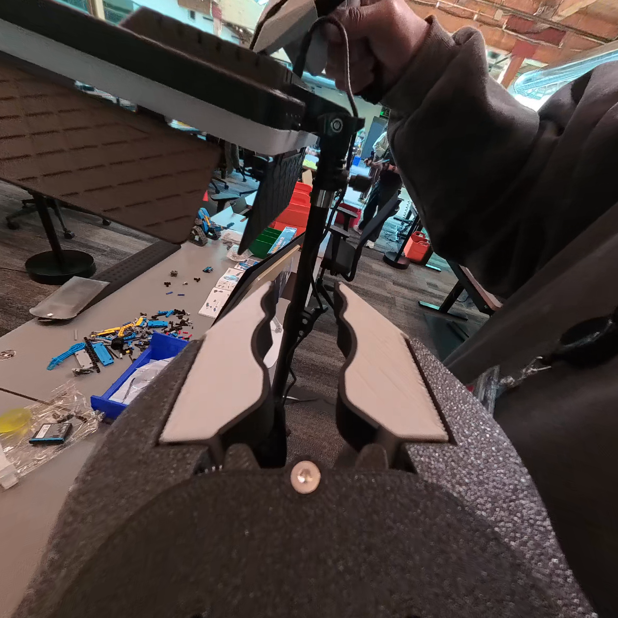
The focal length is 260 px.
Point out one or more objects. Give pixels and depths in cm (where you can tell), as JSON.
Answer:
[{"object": "black stand pole", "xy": [311, 240], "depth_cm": 26.8}, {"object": "grey table", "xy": [33, 501], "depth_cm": 47.3}, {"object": "person", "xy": [381, 187], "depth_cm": 343.6}, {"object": "cable", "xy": [348, 77]}, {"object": "blue bin", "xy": [140, 368], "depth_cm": 65.4}, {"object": "black LED panel light", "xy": [140, 63], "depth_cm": 14.7}]

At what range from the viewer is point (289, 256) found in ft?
2.393

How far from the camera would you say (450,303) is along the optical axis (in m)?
2.779

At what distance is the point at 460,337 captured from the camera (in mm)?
2535

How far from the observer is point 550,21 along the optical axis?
3.590 metres

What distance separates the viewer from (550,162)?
262 millimetres

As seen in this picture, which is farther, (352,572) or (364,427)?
(364,427)

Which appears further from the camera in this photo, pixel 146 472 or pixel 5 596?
pixel 5 596

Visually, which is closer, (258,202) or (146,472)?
(146,472)

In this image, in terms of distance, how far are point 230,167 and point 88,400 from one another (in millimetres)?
4269

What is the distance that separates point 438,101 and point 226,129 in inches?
9.60

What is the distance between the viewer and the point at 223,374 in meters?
0.079

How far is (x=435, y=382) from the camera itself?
0.077 meters

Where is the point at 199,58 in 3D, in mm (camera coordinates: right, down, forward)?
(-66, -150, 156)

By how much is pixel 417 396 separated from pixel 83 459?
2.425ft

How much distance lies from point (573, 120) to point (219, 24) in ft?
23.642

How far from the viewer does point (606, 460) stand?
135 mm

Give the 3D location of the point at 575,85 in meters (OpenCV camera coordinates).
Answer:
(0.281, -0.235, 0.273)
